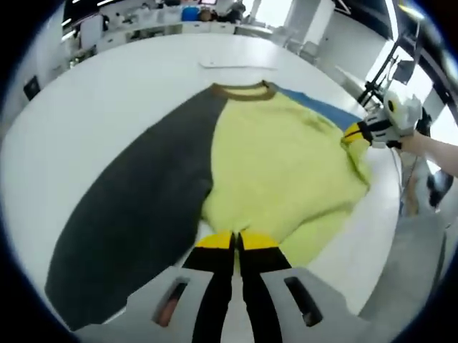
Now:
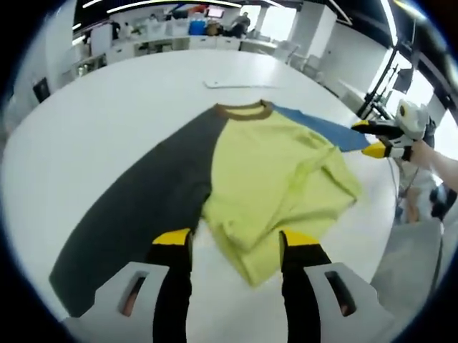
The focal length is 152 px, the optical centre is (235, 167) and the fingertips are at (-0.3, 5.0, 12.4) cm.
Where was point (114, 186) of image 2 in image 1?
[103, 176]
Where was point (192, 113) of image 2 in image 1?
[187, 94]
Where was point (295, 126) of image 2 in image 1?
[301, 109]
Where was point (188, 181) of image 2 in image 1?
[185, 169]
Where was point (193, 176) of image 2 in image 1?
[191, 165]
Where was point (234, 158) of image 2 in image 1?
[237, 143]
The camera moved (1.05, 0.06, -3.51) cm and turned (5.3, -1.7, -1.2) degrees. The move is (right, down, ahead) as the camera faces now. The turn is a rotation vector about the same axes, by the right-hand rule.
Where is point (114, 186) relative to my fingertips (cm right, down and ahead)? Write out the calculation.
In image 1: (103, 176)
Lens distortion: too large to triangulate
Estimated depth ≈ 15.7 cm
Right of the camera ≈ -16.3 cm
Down from the camera ≈ 2.6 cm
From the fingertips = (right, down, depth) - fingertips = (-16.3, 2.6, 15.7) - (-0.3, 5.0, 12.4) = (-16.0, -2.4, 3.3) cm
Between the fingers? no
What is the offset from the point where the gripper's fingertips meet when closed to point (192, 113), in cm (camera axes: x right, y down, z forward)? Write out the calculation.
In image 1: (187, 94)
Lens distortion: too large to triangulate
Estimated depth ≈ 27.9 cm
Right of the camera ≈ -8.3 cm
Down from the camera ≈ -10.6 cm
From the fingertips = (right, down, depth) - fingertips = (-8.3, -10.6, 27.9) - (-0.3, 5.0, 12.4) = (-8.0, -15.6, 15.5) cm
Between the fingers? no
